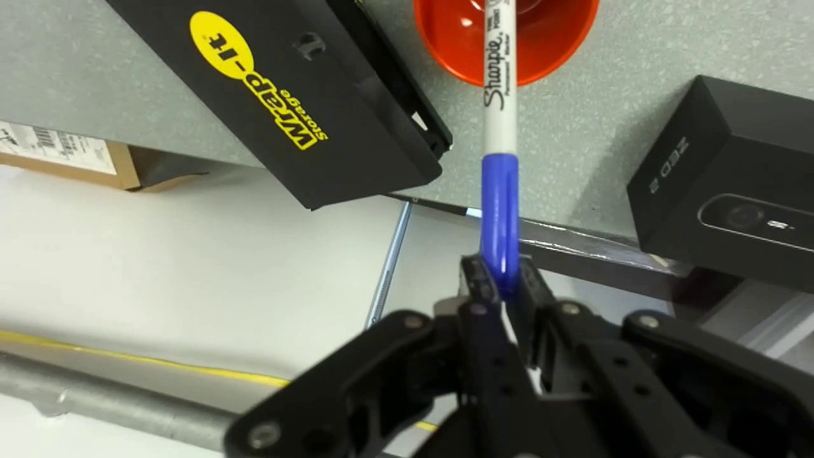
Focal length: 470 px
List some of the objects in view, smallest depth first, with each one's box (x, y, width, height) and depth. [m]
1. red bowl: [414, 0, 185, 86]; 0.264 m
2. black ZED 2 box: [628, 76, 186, 216]; 0.279 m
3. black ZED 2 box: [107, 0, 345, 209]; 0.320 m
4. grey metal pipe: [0, 352, 237, 99]; 0.522 m
5. yellow cable: [0, 330, 437, 101]; 0.605 m
6. brown cardboard box: [0, 121, 212, 71]; 0.739 m

